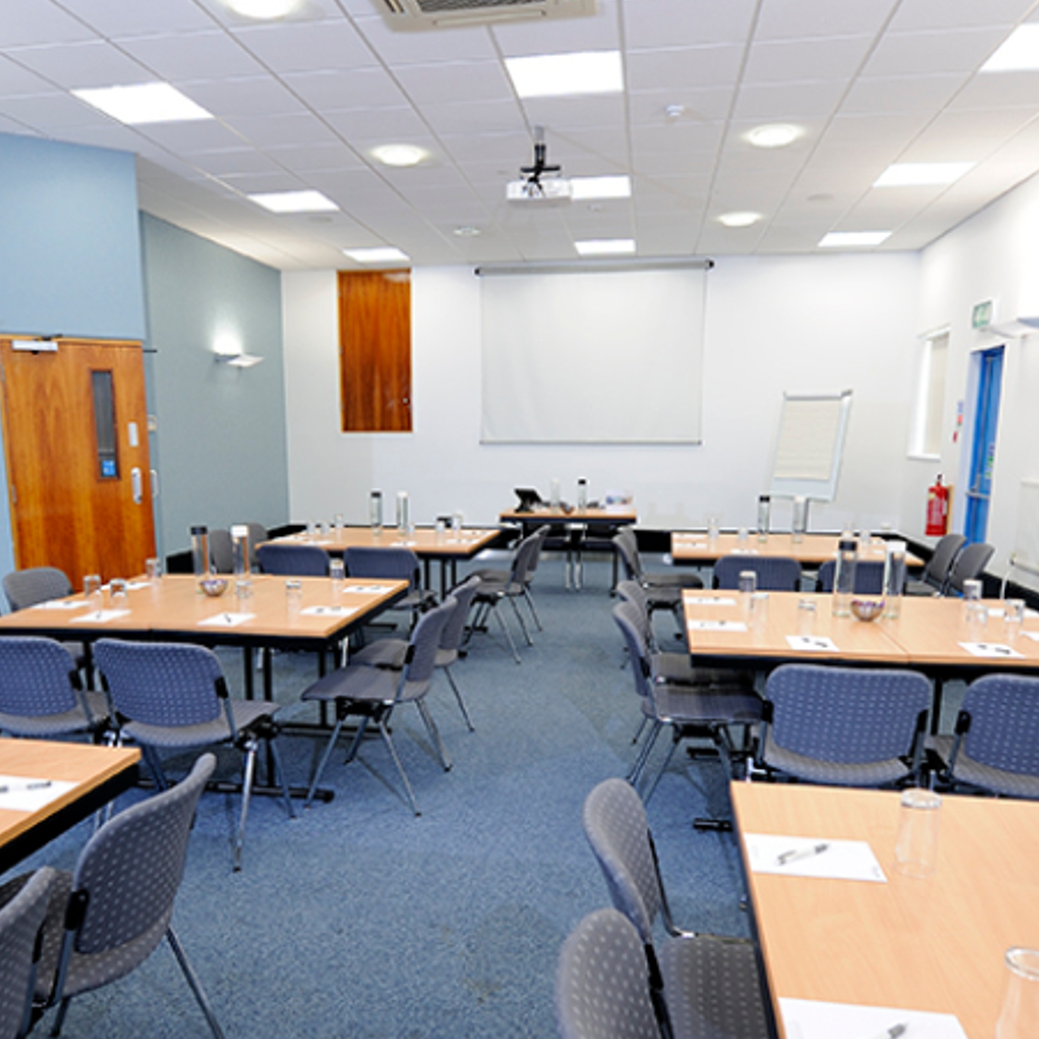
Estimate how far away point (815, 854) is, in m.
1.792
